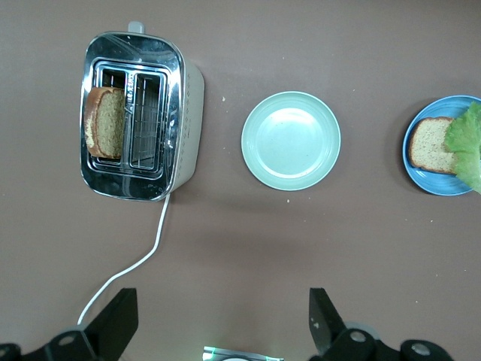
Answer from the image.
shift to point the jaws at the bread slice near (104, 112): Left by 18.7 centimeters, up by 14.1 centimeters.
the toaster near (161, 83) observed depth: 42.2 centimeters.
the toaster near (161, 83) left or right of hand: Left.
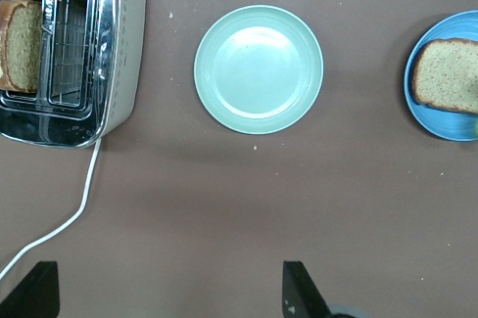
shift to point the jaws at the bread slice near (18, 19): Left by 18.4 centimeters, up by 15.6 centimeters.
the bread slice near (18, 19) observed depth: 41.1 centimeters.
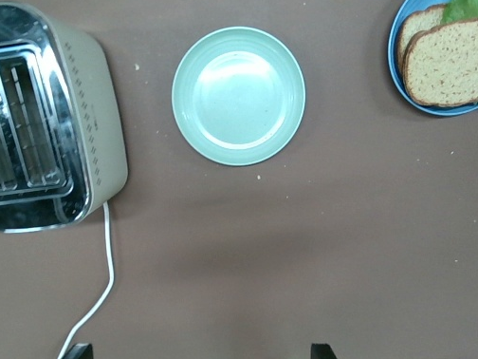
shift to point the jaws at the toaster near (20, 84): Left by 22.3 centimeters, up by 18.4 centimeters.
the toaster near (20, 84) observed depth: 41.1 centimeters.
